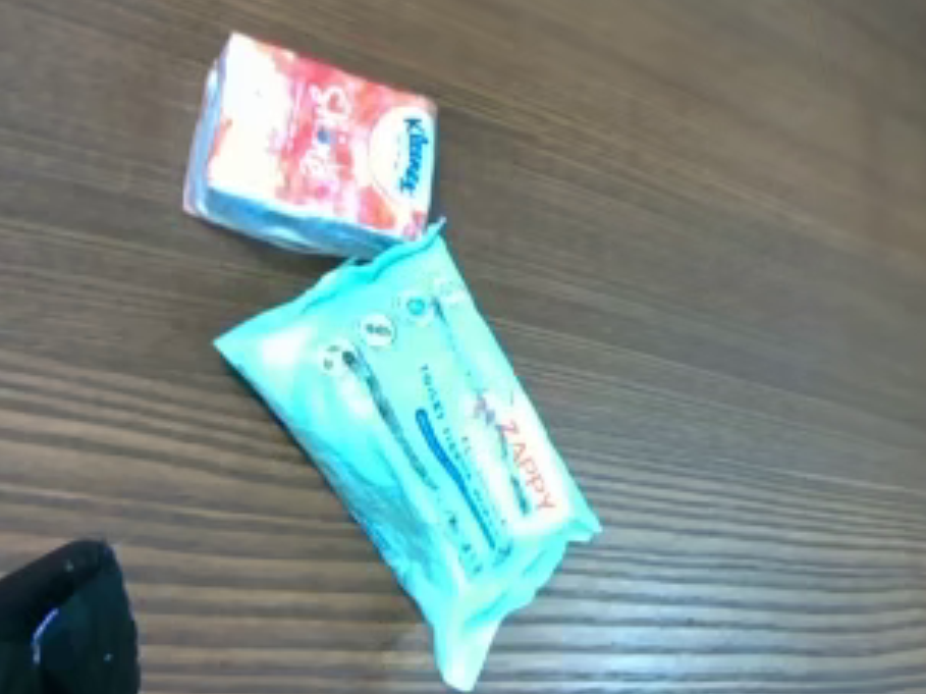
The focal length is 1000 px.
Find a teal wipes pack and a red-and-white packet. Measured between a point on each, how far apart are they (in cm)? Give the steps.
Teal wipes pack: pixel (371, 362), depth ≈ 29.2 cm
Red-and-white packet: pixel (310, 178), depth ≈ 30.1 cm
Gap in the image plane ≈ 5.8 cm
Depth gap = 30.1 − 29.2 = 0.9 cm
Distance = √(gap in the image plane² + depth gap²) = √(5.8² + 0.9²) = 5.9 cm
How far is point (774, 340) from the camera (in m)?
0.453
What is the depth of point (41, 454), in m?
0.258
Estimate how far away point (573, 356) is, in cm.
37.8
